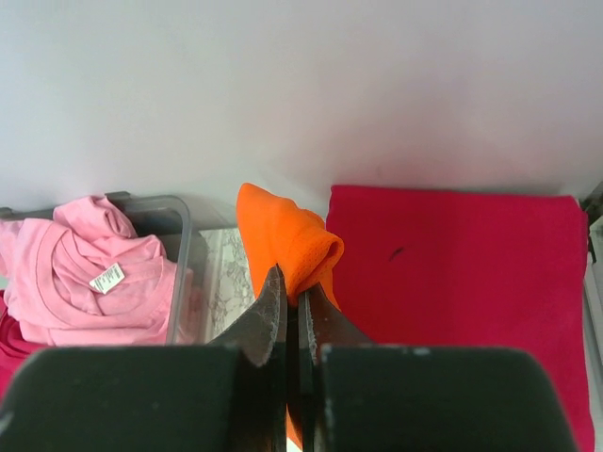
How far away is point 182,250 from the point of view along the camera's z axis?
0.401 meters

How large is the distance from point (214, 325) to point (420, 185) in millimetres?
290

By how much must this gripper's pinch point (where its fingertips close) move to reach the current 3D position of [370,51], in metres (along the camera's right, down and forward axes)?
(0.047, -0.132, 0.082)

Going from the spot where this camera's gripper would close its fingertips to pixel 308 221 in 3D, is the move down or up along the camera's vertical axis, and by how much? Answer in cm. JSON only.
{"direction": "up", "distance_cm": 2.3}

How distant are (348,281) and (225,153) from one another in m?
0.169

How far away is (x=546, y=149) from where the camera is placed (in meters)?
0.303

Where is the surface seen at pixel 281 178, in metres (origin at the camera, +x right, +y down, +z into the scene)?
(-0.019, -0.050, 0.385)

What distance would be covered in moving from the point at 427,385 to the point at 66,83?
1.065 ft

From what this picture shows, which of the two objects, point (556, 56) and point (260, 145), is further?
point (260, 145)

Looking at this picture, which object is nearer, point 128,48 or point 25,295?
point 128,48

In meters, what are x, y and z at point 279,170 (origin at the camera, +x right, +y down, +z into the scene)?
(-0.020, -0.056, 0.370)

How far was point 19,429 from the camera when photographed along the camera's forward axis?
0.029 meters

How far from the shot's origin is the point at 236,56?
0.240 metres

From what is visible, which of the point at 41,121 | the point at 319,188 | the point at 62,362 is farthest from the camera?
the point at 319,188

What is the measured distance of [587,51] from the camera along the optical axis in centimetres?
21.9

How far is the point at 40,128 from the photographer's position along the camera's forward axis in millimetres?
322

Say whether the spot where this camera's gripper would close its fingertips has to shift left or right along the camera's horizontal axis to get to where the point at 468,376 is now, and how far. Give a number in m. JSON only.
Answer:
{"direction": "right", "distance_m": 0.017}

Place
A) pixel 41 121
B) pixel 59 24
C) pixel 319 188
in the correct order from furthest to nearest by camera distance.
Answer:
1. pixel 319 188
2. pixel 41 121
3. pixel 59 24

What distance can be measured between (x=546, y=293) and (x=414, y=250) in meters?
0.119

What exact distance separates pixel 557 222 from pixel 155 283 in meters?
0.430

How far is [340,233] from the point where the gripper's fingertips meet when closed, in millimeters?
232

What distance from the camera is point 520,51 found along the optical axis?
222 mm

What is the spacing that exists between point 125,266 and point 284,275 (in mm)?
388

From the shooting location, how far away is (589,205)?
1.199ft

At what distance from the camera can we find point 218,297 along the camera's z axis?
46.4 cm

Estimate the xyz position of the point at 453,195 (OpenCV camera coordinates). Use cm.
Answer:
(15.5, -3.2, 37.1)

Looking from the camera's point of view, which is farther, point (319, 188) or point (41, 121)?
point (319, 188)
